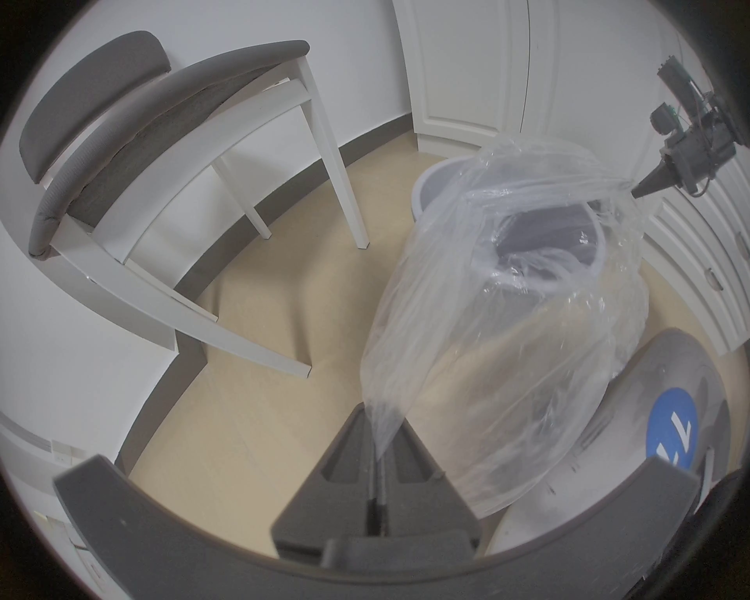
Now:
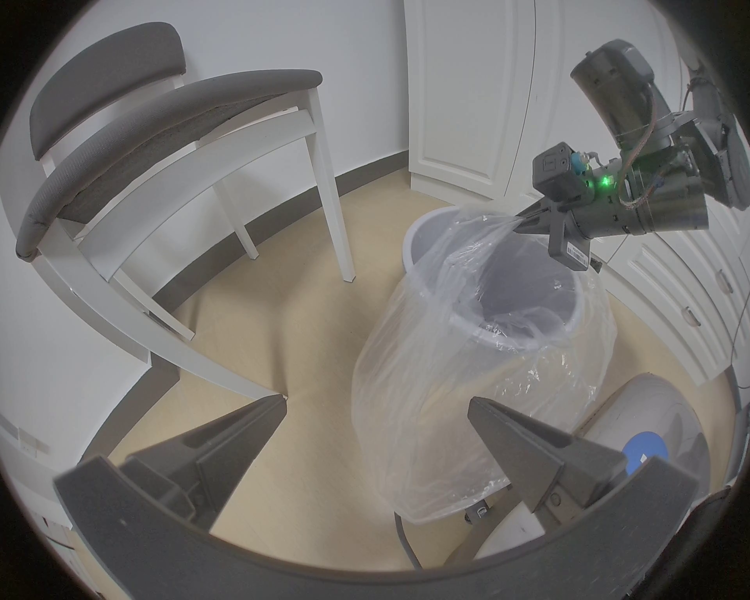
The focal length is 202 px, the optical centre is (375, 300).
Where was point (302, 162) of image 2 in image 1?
[303, 137]
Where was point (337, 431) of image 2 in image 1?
[362, 396]
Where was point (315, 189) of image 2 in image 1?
[320, 161]
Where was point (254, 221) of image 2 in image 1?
[263, 201]
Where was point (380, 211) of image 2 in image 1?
[389, 176]
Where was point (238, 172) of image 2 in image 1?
[240, 156]
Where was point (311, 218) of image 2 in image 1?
[319, 191]
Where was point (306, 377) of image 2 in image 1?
[328, 345]
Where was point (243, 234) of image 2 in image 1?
[253, 215]
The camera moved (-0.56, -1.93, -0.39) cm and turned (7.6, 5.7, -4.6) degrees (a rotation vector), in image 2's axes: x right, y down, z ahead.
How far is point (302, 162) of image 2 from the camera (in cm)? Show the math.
In image 1: (303, 137)
Lens distortion: too large to triangulate
Depth by eye ≈ 62.5 cm
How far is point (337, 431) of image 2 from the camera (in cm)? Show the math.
In image 1: (362, 396)
Lens distortion: too large to triangulate
Depth by eye ≈ 31.9 cm
